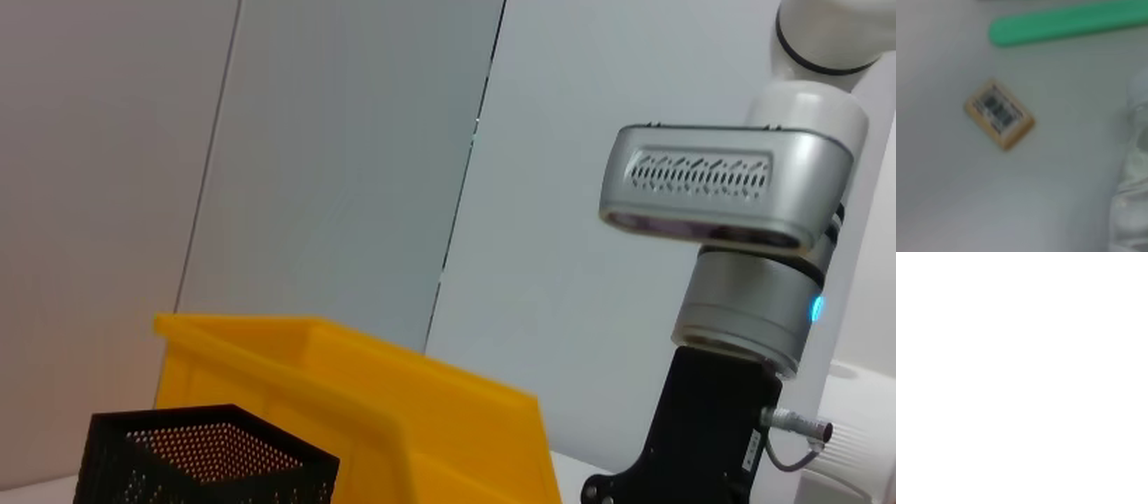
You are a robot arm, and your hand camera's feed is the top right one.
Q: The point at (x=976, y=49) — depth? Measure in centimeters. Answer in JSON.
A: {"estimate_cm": 27}
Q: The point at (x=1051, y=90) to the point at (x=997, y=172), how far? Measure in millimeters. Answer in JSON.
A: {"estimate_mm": 53}
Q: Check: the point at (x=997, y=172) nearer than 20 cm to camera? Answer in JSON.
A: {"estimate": false}
